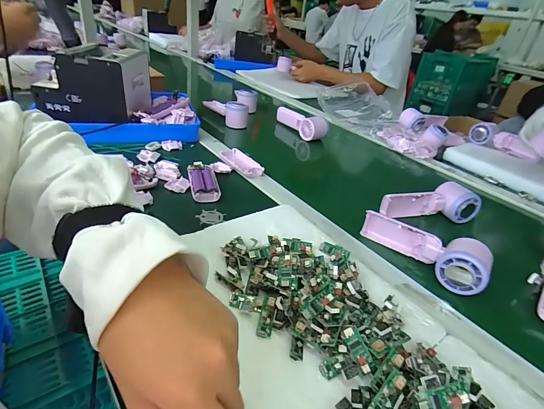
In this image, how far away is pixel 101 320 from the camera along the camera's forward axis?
0.636 feet

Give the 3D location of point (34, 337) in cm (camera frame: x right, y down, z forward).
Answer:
(-47.6, 26.7, 64.6)

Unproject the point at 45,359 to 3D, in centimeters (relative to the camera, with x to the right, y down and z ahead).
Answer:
(-42.9, 29.2, 61.1)

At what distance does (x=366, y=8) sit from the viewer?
122.4cm

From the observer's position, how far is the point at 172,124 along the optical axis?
25.81 inches

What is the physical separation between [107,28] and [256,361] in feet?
8.624

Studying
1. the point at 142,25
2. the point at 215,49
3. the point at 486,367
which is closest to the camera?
the point at 486,367

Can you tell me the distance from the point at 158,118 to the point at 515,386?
26.65 inches

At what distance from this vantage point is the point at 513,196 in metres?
0.662

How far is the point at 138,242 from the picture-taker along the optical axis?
204mm

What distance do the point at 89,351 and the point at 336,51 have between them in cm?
143.1

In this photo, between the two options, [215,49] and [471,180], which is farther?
[215,49]

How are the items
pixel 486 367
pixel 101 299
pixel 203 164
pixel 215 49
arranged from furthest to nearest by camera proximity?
pixel 215 49 → pixel 203 164 → pixel 486 367 → pixel 101 299

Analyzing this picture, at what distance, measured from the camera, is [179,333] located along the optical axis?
0.185m

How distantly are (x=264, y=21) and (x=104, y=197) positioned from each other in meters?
1.315

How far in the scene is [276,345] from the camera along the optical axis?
29.2cm

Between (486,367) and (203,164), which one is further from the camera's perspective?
(203,164)

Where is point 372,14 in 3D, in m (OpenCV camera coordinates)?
(0.374, -0.709, 1.206)

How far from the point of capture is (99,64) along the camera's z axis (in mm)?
575

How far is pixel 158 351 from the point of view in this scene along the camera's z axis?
0.180m

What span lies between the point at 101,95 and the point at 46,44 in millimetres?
865

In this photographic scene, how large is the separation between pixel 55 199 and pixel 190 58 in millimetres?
1527

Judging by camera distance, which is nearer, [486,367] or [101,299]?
[101,299]
